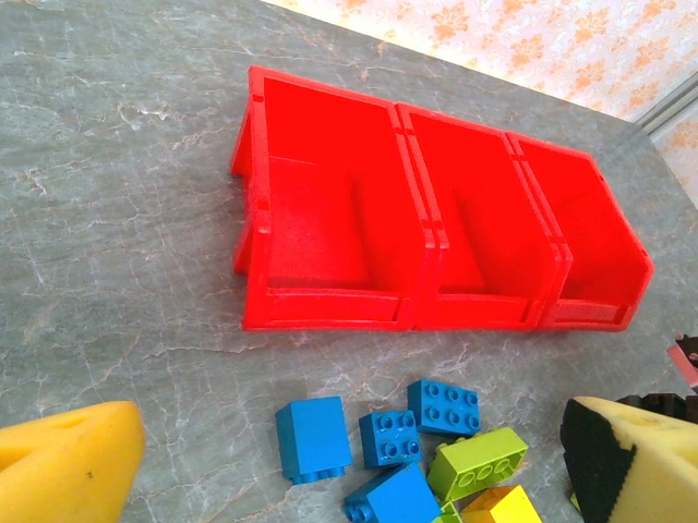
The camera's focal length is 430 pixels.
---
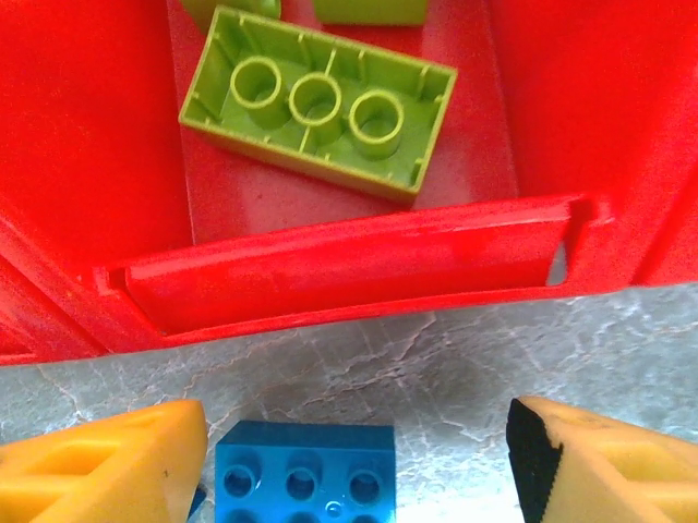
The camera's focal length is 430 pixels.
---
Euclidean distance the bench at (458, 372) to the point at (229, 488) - 7 cm
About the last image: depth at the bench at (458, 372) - 13 cm
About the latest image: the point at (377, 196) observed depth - 12 cm
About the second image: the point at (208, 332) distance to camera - 10 cm
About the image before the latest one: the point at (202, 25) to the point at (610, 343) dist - 52 cm
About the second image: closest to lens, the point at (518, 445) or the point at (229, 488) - the point at (518, 445)
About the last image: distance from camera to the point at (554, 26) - 9 cm
